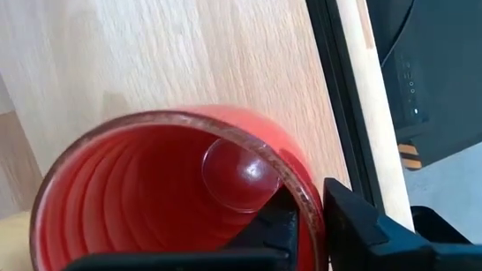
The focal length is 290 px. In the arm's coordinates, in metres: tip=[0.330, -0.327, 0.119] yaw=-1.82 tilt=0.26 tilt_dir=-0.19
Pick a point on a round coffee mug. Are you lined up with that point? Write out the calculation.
Round coffee mug: at (136, 196)
Spot straight below the gripper: (302, 159)
Offset right in the image ≈ -0.076 m
Offset up in the image ≈ -0.007 m
Image right, in the arm's axes = (cos(yaw), sin(yaw)) = (cos(-1.82), sin(-1.82)) = (-0.247, -0.969)
Image up, in the arm's axes = (-sin(yaw), cos(yaw)) = (0.969, -0.247)
Move = offset right * image right + offset up * image up = -0.076 * (-0.247, -0.969) + (-0.007) * (0.969, -0.247) = (0.012, 0.075) m
Target = tip + move = (0.330, -0.327) + (0.012, 0.075) = (0.342, -0.252) m
Length of the move = sqrt(0.012^2 + 0.075^2) = 0.076 m
Lined up (within 0.02 m)? 0.076 >= 0.02, so no
